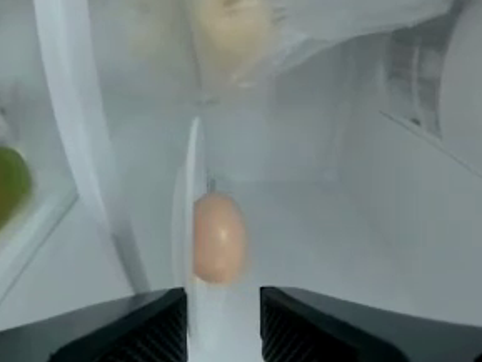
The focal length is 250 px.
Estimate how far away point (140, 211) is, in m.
0.332
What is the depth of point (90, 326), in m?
0.065
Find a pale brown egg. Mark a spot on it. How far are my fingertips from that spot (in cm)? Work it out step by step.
Where the fingertips would meet: at (250, 279), depth ≈ 11.0 cm
Pale brown egg: at (219, 239), depth ≈ 13.2 cm
Ahead = object depth - fingertip depth = 13.2 - 11.0 = 2.2 cm
Right of the fingertips ≈ -1.5 cm
Down from the fingertips ≈ -1.3 cm
Total distance = sqrt(ahead^2 + right^2 + down^2) = sqrt(2.2^2 + (-1.5)^2 + (-1.3)^2) = 3.0 cm
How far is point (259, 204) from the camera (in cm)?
34.1
